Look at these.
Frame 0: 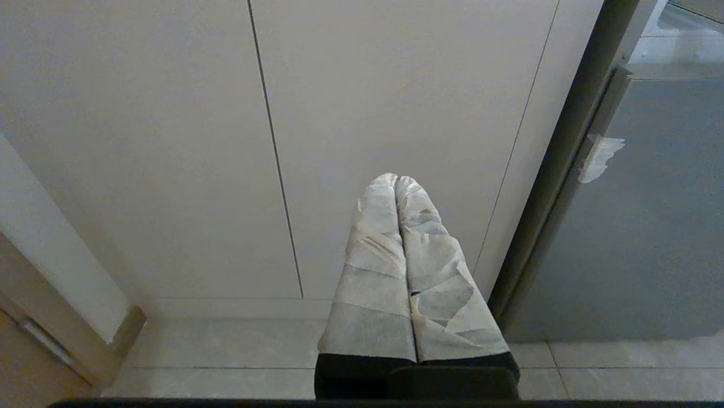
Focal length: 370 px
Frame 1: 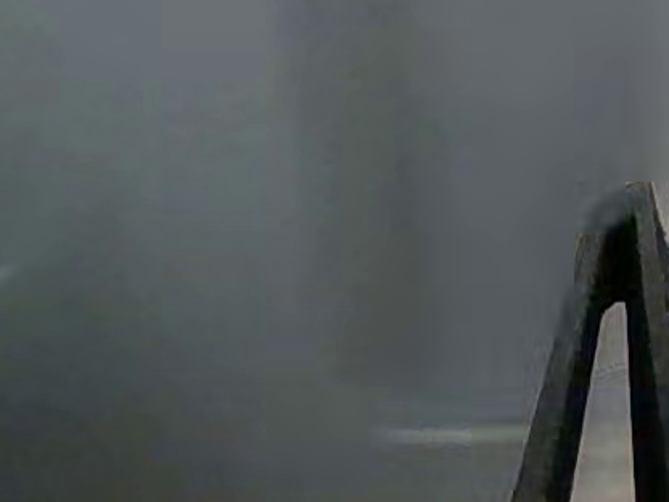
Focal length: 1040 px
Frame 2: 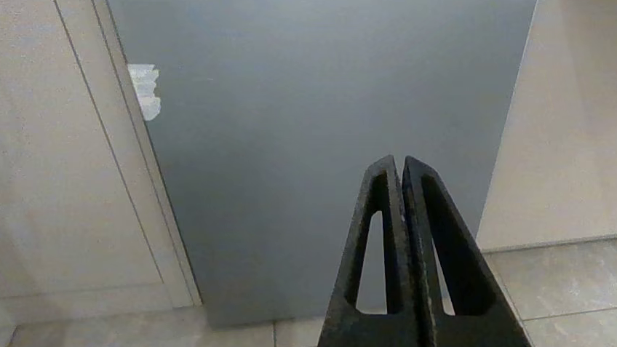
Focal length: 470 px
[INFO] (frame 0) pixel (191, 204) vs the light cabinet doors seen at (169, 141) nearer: the light cabinet doors seen at (169, 141)
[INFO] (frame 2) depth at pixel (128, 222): 93.5cm
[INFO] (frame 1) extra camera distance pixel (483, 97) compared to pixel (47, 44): 11.0cm
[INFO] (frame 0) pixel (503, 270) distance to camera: 117.3cm
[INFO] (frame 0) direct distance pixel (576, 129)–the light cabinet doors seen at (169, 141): 89.2cm
